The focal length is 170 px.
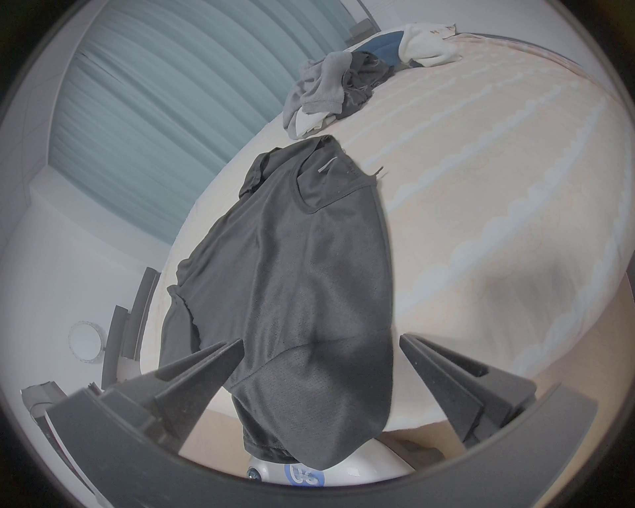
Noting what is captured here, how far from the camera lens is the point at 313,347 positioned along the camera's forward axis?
0.118m

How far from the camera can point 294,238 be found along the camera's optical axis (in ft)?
0.631

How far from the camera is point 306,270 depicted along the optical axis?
158mm

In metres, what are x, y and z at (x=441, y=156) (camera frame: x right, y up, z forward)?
(0.121, 0.095, 0.129)

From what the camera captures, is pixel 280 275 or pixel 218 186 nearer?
pixel 280 275

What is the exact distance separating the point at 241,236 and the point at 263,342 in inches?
7.18

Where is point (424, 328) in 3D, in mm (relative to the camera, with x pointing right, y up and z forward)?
(65, -45, 88)

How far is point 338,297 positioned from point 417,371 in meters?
0.072

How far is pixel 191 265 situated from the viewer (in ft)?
1.294

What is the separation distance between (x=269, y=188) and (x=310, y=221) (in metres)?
0.156

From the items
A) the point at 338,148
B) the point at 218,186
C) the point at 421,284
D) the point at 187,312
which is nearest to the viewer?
the point at 421,284

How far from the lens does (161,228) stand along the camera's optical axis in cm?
185.9

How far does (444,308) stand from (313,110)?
386 millimetres

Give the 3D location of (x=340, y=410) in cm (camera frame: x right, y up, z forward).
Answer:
(1.4, -9.6, 8.2)

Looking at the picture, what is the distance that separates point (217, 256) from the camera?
1.003 feet

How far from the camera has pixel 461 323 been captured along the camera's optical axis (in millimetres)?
76

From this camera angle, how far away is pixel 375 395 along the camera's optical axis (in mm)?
80

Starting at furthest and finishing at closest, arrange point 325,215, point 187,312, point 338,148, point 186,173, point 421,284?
point 186,173 > point 187,312 > point 338,148 > point 325,215 > point 421,284

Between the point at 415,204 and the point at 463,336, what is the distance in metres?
0.103

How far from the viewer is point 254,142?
836 mm

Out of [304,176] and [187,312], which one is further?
[187,312]

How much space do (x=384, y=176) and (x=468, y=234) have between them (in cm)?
10.2

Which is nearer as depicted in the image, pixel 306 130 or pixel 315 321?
pixel 315 321
